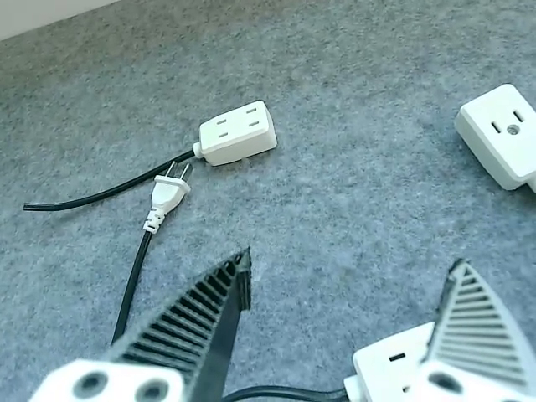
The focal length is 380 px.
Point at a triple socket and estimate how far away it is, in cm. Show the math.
Location: (239, 135)
Endpoints: (199, 148), (272, 121)
Span in pixels = sqrt((272 - 199)^2 + (148 - 121)^2) = 78 px
Actual span ≈ 5.0 cm
Depth = focal length * actual span / span in pixels = 380 * 5.0 / 78 = 24.4 cm
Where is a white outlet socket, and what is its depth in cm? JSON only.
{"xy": [393, 368], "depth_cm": 15.5}
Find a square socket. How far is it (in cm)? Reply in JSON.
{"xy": [502, 135], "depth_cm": 18.8}
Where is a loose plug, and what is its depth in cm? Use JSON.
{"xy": [168, 191], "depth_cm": 24.2}
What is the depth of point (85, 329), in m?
0.22
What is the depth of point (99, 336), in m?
0.22
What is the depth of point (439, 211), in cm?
19.9
